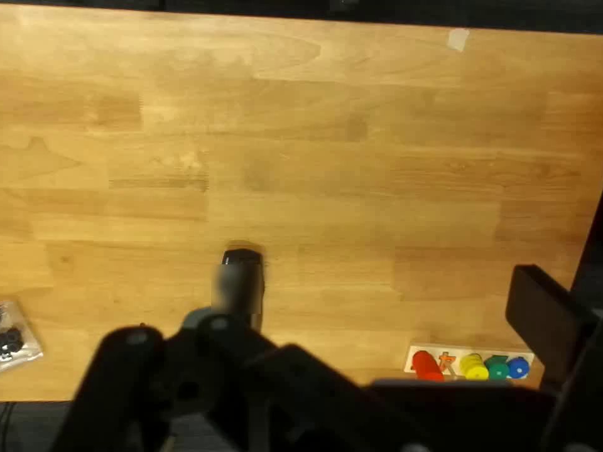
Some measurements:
depth to the surface at (95,209) (cm) = 63.8
deeper object, the surface at (566,363) vs the surface at (368,312) = surface at (368,312)
d(the surface at (223,231), the surface at (368,312)) (cm) = 26.0
estimated depth of the surface at (164,293) (cm) = 69.4
